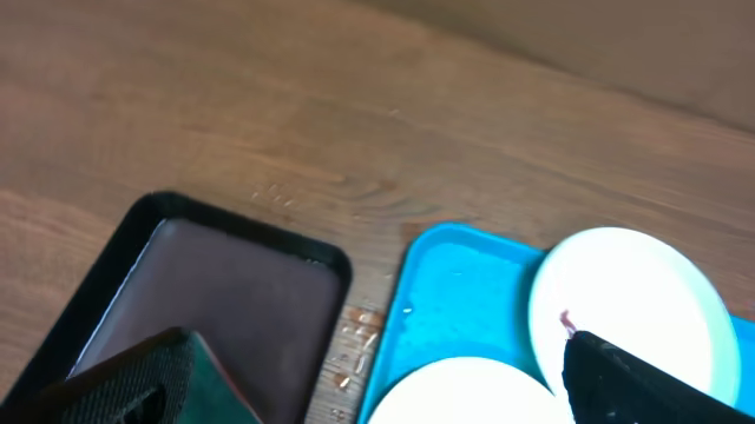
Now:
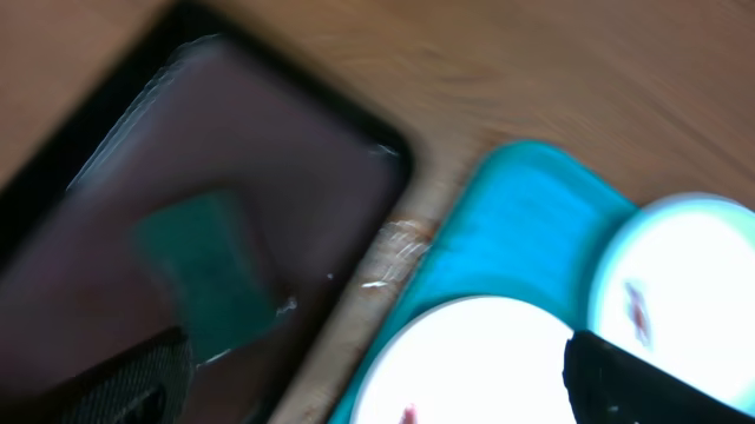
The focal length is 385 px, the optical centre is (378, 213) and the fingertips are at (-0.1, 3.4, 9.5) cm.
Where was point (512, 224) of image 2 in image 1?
[445, 294]
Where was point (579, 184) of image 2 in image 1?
[490, 247]
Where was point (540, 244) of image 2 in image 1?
[474, 304]
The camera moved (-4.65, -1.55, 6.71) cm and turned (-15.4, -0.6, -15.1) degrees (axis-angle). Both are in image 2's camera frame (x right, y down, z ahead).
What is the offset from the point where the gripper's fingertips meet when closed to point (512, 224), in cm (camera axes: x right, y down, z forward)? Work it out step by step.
In image 1: (445, 294)
Lens distortion: small
Corrected for the turn = (445, 294) rotated by (15.4, 0.6, 15.1) degrees = (438, 205)
Parallax in x = 438 - 512 = -74 px
Pixels from centre = 438 - 378 = 60 px
Depth = (focal length * move right - pixels from centre * move ahead) / parallax = (385 * (-4.65) - 60 * 6.71) / (-74) = (-1790.25 - 402.6) / (-74) = -2192.85 / (-74) = 29.6 cm
Right of the camera = (x - centre x) * depth / focal length = (512 - 378) * 29.6 / 385 = 10.3 cm
Down from the camera = (y - centre y) * depth / focal length = (224 - 213) * 29.6 / 385 = 0.8 cm
Offset = (right, down, depth) - fingertips = (10.3, 0.8, 29.6) - (-0.1, 3.4, 9.5) = (10.4, -2.6, 20.1) cm
Between the fingers? no
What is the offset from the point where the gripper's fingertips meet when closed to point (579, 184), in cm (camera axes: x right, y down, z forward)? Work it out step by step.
In image 1: (490, 247)
Lens distortion: small
Corrected for the turn = (490, 247) rotated by (15.4, 0.6, 15.1) degrees = (495, 173)
Parallax in x = 495 - 579 = -84 px
Pixels from centre = 495 - 378 = 117 px
Depth = (focal length * move right - pixels from centre * move ahead) / parallax = (385 * (-4.65) - 117 * 6.71) / (-84) = (-1790.25 - 785.07) / (-84) = -2575.32 / (-84) = 30.7 cm
Right of the camera ≈ 16.2 cm
Down from the camera ≈ -2.3 cm
Offset = (right, down, depth) - fingertips = (16.2, -2.3, 30.7) - (-0.1, 3.4, 9.5) = (16.3, -5.7, 21.2) cm
Between the fingers? no
